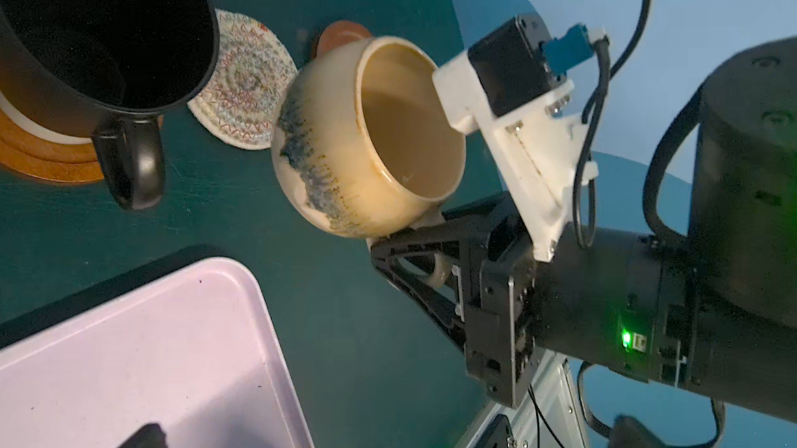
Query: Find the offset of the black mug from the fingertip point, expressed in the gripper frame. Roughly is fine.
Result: To bring the fingertips to the black mug, the gripper must move 6 inches to the left, 2 inches up and 8 inches forward.
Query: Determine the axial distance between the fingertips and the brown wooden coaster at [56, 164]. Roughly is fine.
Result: Along the tool axis, the brown wooden coaster at [56, 164] sits beyond the tool tip by 6 inches.
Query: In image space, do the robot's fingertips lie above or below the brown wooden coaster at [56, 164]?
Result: In the image, the robot's fingertips are below the brown wooden coaster at [56, 164].
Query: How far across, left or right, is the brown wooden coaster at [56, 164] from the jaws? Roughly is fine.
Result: To be in line with the brown wooden coaster at [56, 164], the fingertips should slide 7 inches to the left.
